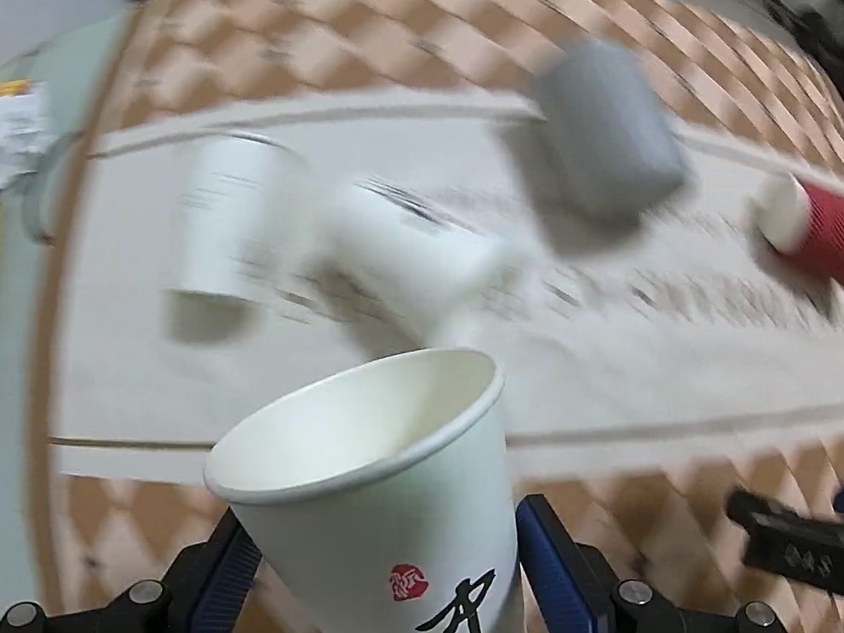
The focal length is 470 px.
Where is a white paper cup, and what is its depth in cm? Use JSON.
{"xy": [432, 270], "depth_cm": 20.0}
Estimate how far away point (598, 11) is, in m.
0.297
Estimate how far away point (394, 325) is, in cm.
25.9
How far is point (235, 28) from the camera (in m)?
0.300
